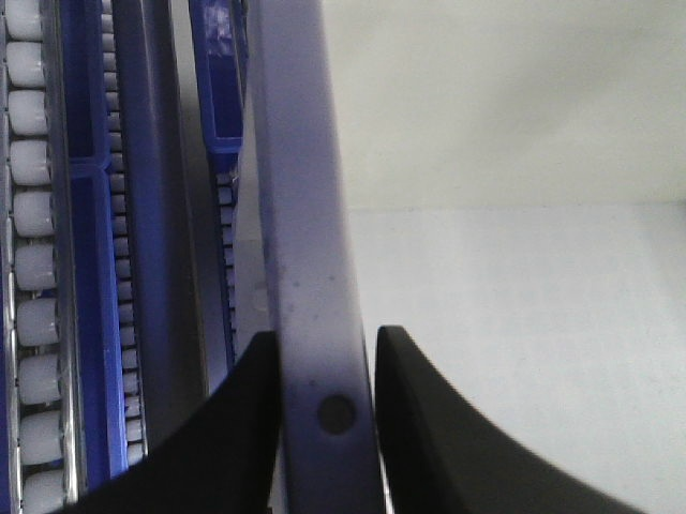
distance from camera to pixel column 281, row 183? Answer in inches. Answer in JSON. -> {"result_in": 4.2}
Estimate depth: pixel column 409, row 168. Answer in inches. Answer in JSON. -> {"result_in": 11.6}
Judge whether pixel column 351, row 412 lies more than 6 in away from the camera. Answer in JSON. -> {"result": false}
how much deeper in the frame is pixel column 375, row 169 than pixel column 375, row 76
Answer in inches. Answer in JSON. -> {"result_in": 2.5}
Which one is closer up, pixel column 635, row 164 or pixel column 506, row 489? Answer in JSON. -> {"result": "pixel column 506, row 489"}
